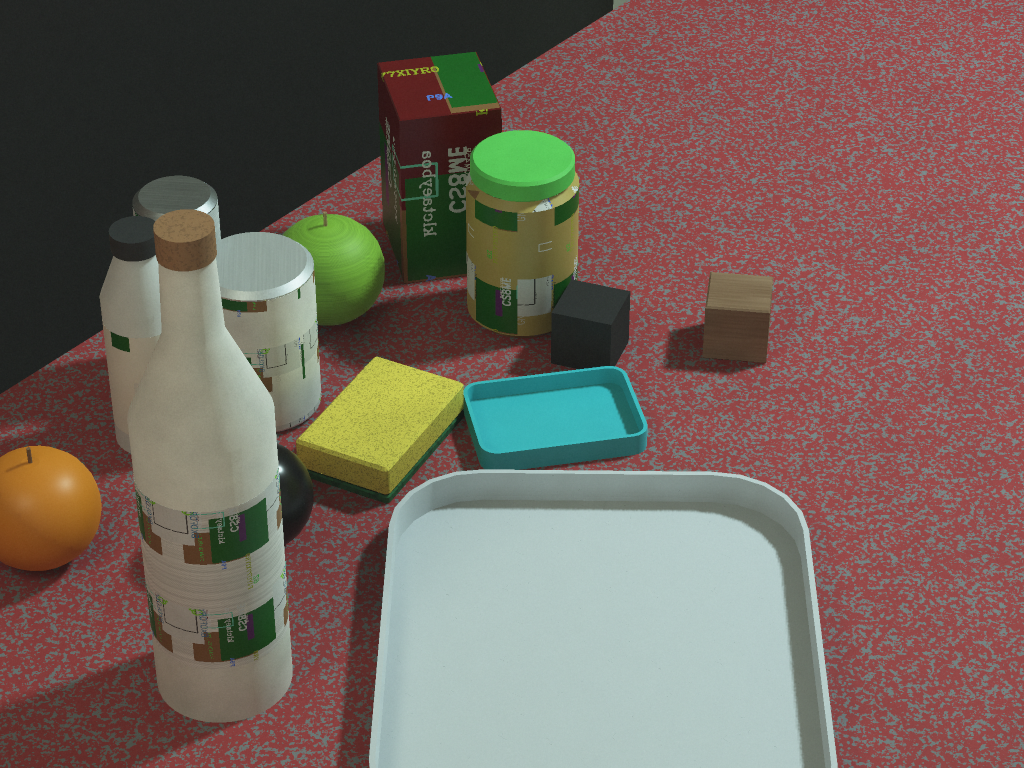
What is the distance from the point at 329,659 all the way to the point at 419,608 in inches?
2.52

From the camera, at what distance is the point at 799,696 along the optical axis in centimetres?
140.5

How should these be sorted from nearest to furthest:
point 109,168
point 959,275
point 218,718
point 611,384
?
1. point 218,718
2. point 611,384
3. point 959,275
4. point 109,168

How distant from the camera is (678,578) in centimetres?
148.5

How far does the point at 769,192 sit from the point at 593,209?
0.13 metres

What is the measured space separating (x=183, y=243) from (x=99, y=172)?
824 millimetres

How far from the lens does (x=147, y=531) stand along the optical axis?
1330 millimetres

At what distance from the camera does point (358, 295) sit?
166.2 cm

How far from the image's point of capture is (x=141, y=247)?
59.10 inches

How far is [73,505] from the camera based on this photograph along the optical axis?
1461 mm

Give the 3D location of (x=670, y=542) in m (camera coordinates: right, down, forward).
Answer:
(0.095, 0.095, 1.511)

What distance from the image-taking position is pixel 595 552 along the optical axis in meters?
1.50

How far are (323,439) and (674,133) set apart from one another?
47.4cm

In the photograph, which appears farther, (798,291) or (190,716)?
(798,291)

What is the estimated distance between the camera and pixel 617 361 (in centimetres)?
166.3

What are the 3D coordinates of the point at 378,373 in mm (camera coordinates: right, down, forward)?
(-85, -7, 1606)

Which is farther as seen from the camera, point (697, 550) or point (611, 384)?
point (611, 384)
